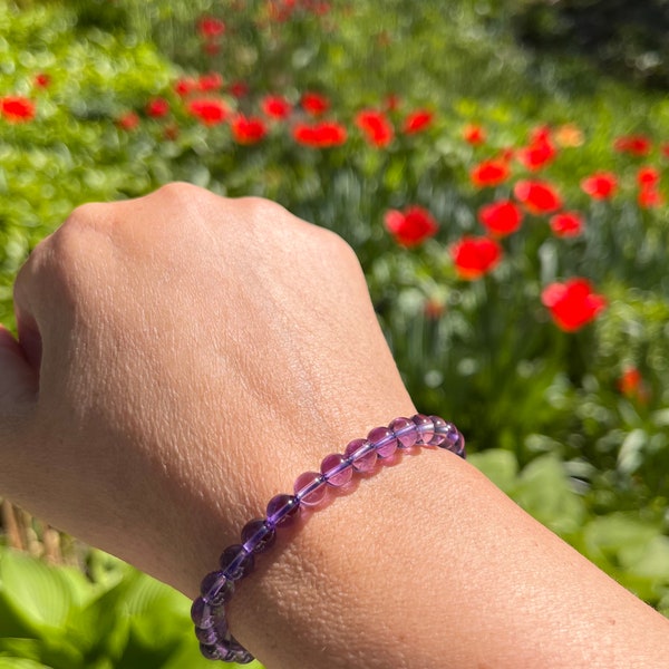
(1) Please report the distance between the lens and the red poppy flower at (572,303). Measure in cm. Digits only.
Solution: 133.2
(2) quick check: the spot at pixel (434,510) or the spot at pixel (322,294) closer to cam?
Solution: spot at pixel (434,510)
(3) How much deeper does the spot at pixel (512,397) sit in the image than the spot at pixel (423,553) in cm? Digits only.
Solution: 71.6
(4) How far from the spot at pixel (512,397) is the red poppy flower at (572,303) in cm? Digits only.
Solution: 13.2
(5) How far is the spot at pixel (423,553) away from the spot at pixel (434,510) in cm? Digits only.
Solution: 2.7
